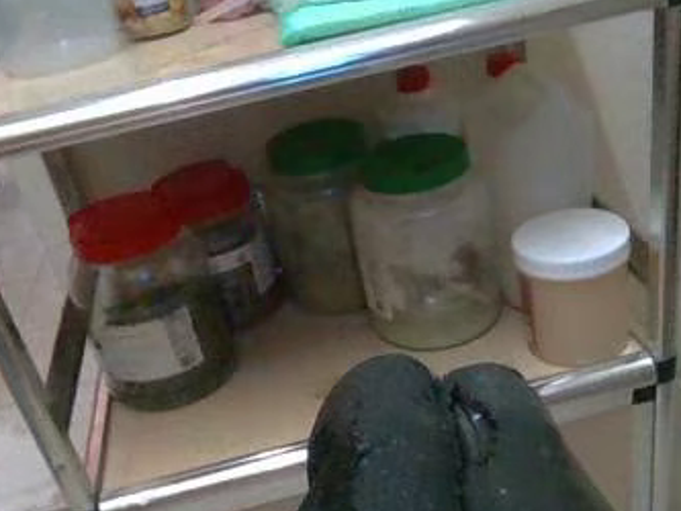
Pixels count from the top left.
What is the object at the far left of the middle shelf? It is a transparent jar with a red lid and a pale label.
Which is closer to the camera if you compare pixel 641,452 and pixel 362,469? pixel 362,469
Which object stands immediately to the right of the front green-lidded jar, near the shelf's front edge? A container with a white lid
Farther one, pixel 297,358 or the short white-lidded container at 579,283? pixel 297,358
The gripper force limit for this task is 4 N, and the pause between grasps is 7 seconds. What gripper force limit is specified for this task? 4 N
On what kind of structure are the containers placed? They are placed on a shelving unit with shiny metallic edges.
